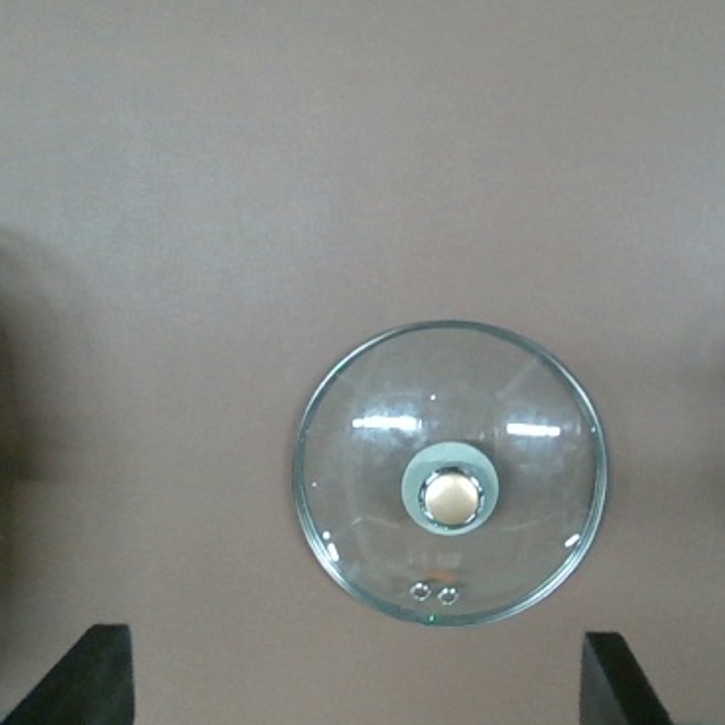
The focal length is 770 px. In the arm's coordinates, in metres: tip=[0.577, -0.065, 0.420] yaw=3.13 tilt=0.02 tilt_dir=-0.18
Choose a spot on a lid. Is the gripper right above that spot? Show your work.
Lid: pixel (450, 446)
Going straight down, the gripper lands at: (405, 419)
Gap right in the image ≈ 0.033 m
Gap up in the image ≈ -0.018 m
Image right, in the arm's axes = (cos(yaw), sin(yaw)) = (cos(3.13), sin(3.13)) = (-1.000, 0.012)
Image up, in the arm's axes = (-sin(yaw), cos(yaw)) = (-0.012, -1.000)
Move = gap right * image right + gap up * image up = 0.033 * (-1.000, 0.012) + (-0.018) * (-0.012, -1.000) = (-0.033, 0.018) m
New position = tip + move = (0.577, -0.065) + (-0.033, 0.018) = (0.544, -0.047) m
Length of the move = sqrt((-0.033)^2 + 0.018^2) = 0.038 m
Lined up (within 0.02 m)? 0.038 >= 0.02, so no
